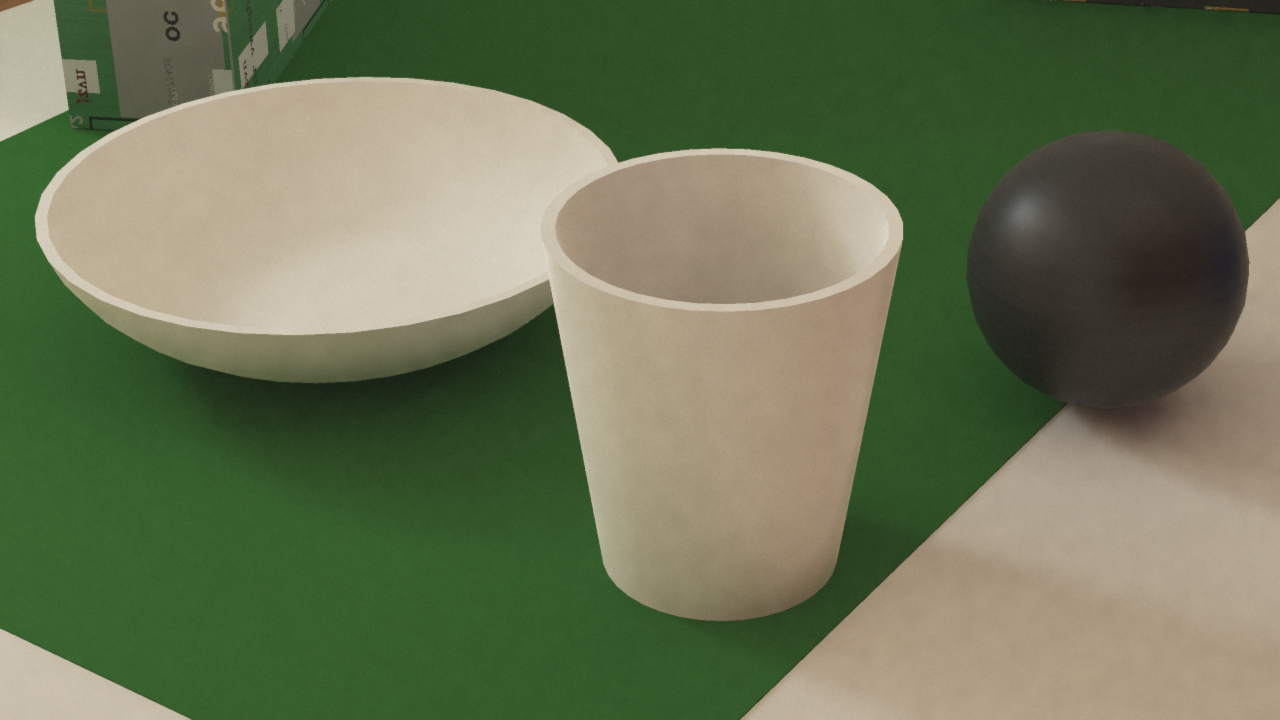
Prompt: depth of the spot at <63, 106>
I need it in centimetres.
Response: 75.7

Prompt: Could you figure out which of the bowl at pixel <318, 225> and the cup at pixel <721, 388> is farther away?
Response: bowl

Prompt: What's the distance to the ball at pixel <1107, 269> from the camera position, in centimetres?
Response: 54.9

